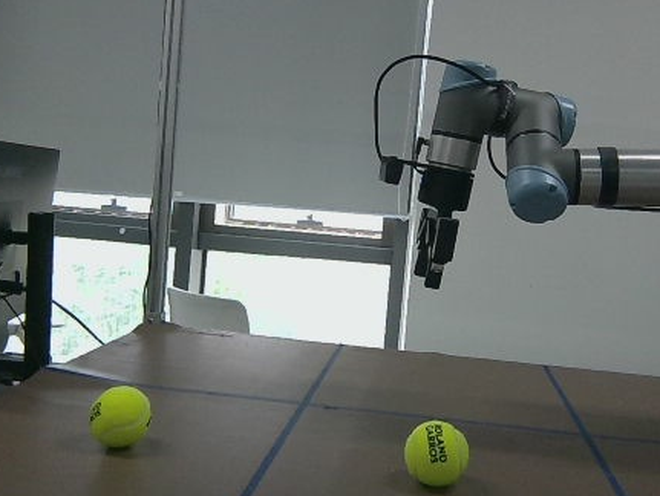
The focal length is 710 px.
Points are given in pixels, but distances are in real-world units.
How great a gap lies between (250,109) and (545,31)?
1.124m

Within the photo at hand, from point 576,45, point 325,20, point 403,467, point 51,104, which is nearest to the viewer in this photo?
point 403,467

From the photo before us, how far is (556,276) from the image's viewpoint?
248.7 cm

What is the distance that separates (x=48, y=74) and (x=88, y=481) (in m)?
2.387

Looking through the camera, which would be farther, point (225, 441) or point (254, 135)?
point (254, 135)

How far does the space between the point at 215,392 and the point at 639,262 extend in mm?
1879

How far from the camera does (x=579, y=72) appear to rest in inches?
96.86

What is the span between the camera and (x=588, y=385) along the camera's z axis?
1.254 meters

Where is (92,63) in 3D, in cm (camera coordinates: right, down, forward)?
(-91.1, -71.1, 276.1)

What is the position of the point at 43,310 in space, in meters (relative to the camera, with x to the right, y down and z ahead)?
(-0.476, 0.102, 1.218)

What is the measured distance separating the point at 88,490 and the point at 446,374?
0.691 metres

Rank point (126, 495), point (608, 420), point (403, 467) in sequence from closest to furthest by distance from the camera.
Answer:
point (126, 495), point (403, 467), point (608, 420)

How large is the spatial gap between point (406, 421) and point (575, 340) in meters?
1.686

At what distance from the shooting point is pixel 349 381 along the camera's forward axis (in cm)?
115.7

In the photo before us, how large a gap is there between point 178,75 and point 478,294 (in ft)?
4.808

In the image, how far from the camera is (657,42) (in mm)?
2421

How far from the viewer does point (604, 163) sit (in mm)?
868

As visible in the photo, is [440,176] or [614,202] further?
[440,176]

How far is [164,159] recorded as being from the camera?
4.689 feet

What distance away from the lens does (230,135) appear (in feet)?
8.941

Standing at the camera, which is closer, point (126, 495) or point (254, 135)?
point (126, 495)

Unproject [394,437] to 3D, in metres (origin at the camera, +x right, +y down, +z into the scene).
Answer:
(0.084, 0.245, 0.929)

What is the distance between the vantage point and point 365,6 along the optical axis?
2602mm
